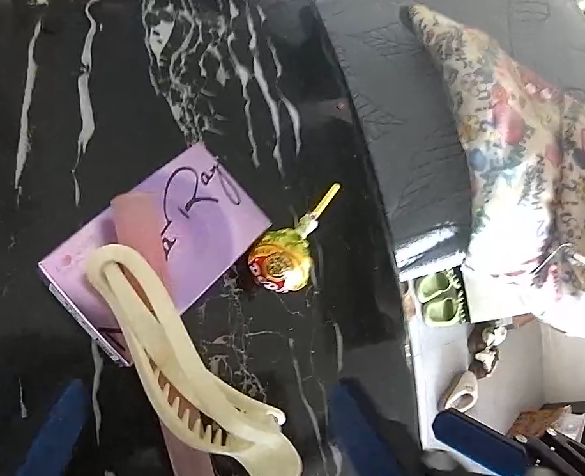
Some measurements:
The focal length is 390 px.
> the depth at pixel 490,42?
about 31.0 cm
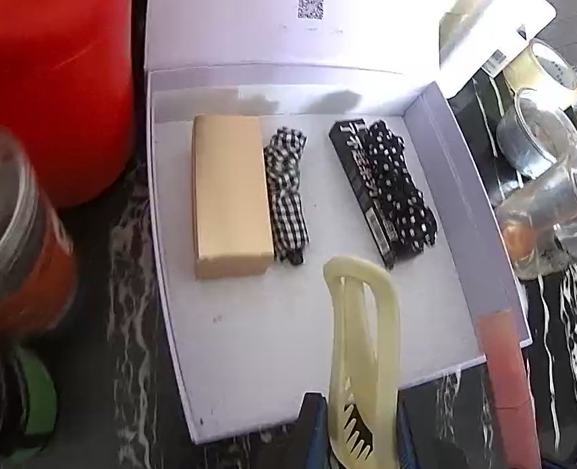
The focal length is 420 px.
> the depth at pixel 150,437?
about 21.6 cm
